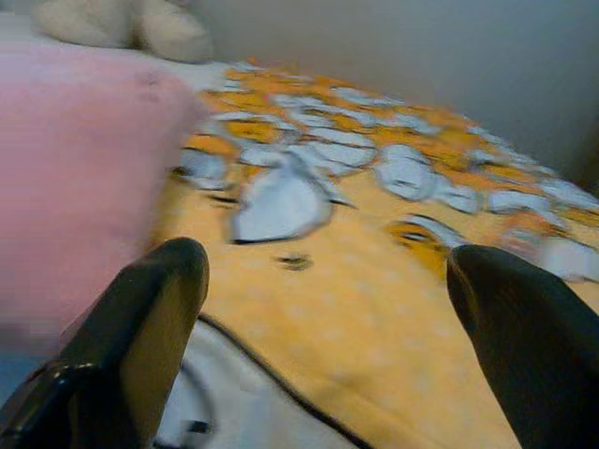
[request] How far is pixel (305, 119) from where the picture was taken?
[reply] 811 mm
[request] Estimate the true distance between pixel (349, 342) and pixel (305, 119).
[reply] 636 mm
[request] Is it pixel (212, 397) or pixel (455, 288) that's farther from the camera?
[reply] Pixel (212, 397)
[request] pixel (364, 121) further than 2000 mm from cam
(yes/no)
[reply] No
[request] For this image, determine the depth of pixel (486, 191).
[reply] 627 mm
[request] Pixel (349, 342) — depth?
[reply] 250 mm
